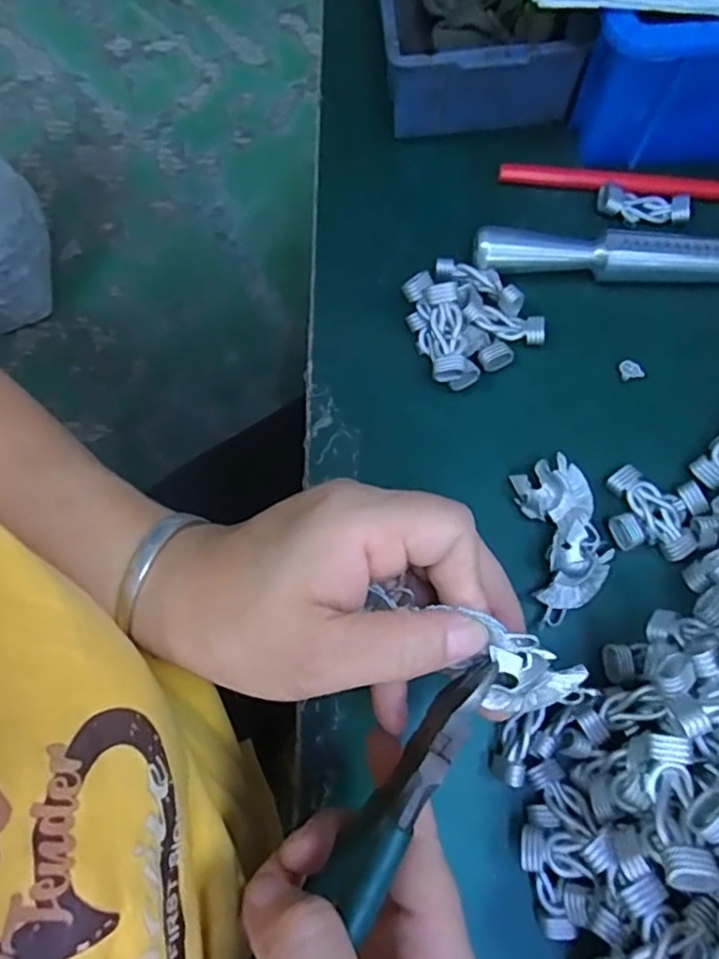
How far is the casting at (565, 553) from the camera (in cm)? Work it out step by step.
Edge pixels: (538, 461), (584, 605)
Real span ≈ 6.6 cm
Apparent span = √((584 - 538)² + (605 - 461)²) = 151 px
Focal length ≈ 660 px
Distance = focal length · real span / apparent span = 660 · 6.6 / 151 = 28.8 cm
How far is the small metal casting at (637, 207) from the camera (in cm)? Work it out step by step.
Edge pixels: (596, 201), (690, 215)
Real span ≈ 4.7 cm
Apparent span = √((690 - 596)² + (215 - 201)²) = 95 px
Distance = focal length · real span / apparent span = 660 · 4.7 / 95 = 32.7 cm
